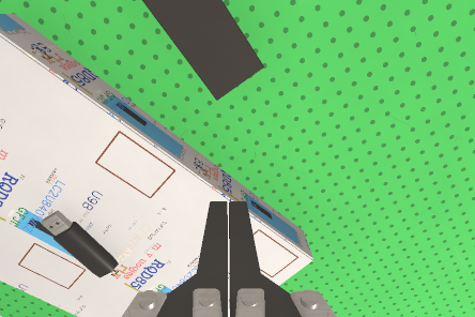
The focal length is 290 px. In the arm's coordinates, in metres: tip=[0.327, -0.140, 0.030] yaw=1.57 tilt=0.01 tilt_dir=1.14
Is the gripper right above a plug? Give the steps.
Plug: pixel (80, 244)
Going straight down, the gripper lands at: (226, 141)
Error right in the picture ≈ -0.090 m
Error up in the picture ≈ -0.050 m
Picture right, in the arm's axes = (cos(yaw), sin(yaw)) = (cos(1.57), sin(1.57)) = (0.001, 1.000)
Picture up, in the arm's axes = (-sin(yaw), cos(yaw)) = (-1.000, 0.001)
Move = error right · picture right + error up · picture up = -0.090 · (0.001, 1.000) + (-0.050) · (-1.000, 0.001) = (0.050, -0.090) m
Target = tip + move = (0.327, -0.140) + (0.050, -0.090) = (0.377, -0.230) m
Length of the move = √(0.050² + (-0.090)²) = 0.103 m
Lined up (within 0.02 m)? 0.103 ≥ 0.02, so no
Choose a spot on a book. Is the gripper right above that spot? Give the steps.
Book: pixel (74, 160)
Going straight down, the gripper lands at: (226, 141)
Error right in the picture ≈ -0.086 m
Error up in the picture ≈ 0.003 m
Picture right, in the arm's axes = (cos(yaw), sin(yaw)) = (cos(1.57), sin(1.57)) = (0.001, 1.000)
Picture up, in the arm's axes = (-sin(yaw), cos(yaw)) = (-1.000, 0.001)
Move = error right · picture right + error up · picture up = -0.086 · (0.001, 1.000) + 0.003 · (-1.000, 0.001) = (-0.003, -0.086) m
Target = tip + move = (0.327, -0.140) + (-0.003, -0.086) = (0.324, -0.226) m
Length of the move = √((-0.003)² + (-0.086)²) = 0.086 m
Lined up (within 0.02 m)? 0.086 ≥ 0.02, so no
